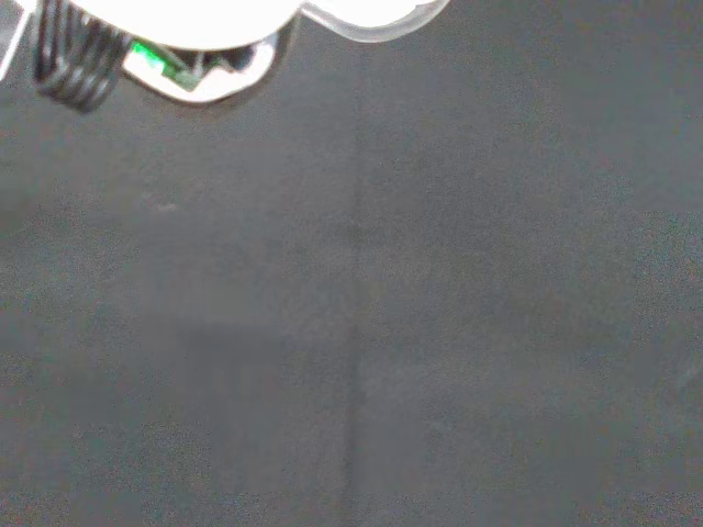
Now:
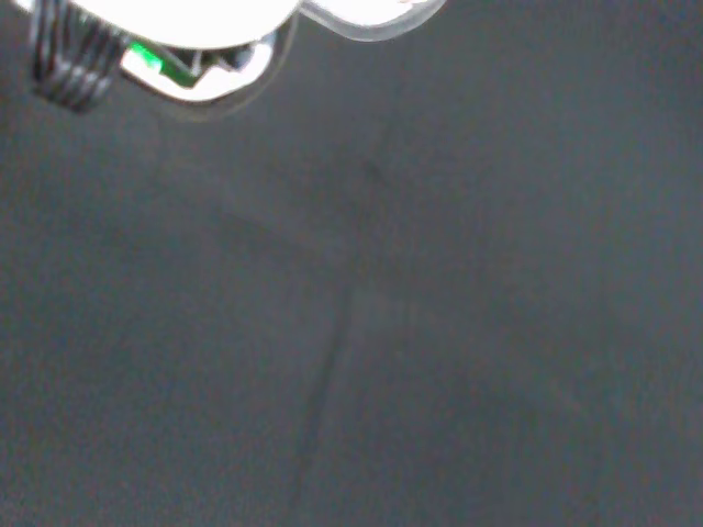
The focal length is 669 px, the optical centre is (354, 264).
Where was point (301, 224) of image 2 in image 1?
[279, 319]
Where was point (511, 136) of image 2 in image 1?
[510, 151]
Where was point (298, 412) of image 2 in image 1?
out of view
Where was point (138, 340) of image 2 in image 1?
[112, 502]
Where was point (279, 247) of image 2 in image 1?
[258, 352]
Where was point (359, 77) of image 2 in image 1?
[313, 149]
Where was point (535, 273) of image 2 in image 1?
[586, 289]
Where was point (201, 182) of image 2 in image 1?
[154, 310]
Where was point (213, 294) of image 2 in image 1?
[190, 426]
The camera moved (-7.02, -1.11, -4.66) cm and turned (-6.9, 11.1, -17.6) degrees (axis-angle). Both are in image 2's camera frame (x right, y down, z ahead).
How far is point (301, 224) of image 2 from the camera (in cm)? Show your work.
Same point in image 1: (279, 319)
Lens distortion: small
Without the rotation = (279, 319) rotated by (6.9, -11.1, 17.6) degrees = (144, 193)
Disparity in x = 144 − 301 = -157 px
Pixels from centre = 144 − 354 = -210 px
Depth = (focal length × move right − pixels from centre × move ahead) / disparity = (669 × (-7.02) − (-210) × (-4.66)) / (-157) = (-4696.38 − 978.6) / (-157) = -5674.98 / (-157) = 36.1 cm
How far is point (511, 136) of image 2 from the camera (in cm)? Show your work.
Same point in image 1: (510, 151)
Lens distortion: small
Without the rotation = (510, 151) rotated by (6.9, -11.1, 17.6) degrees = (420, 105)
Disparity in x = 420 − 511 = -91 px
Pixels from centre = 420 − 354 = 66 px
Depth = (focal length × move right − pixels from centre × move ahead) / disparity = (669 × (-7.02) − 66 × (-4.66)) / (-91) = (-4696.38 − (-307.56)) / (-91) = -4388.82 / (-91) = 48.2 cm
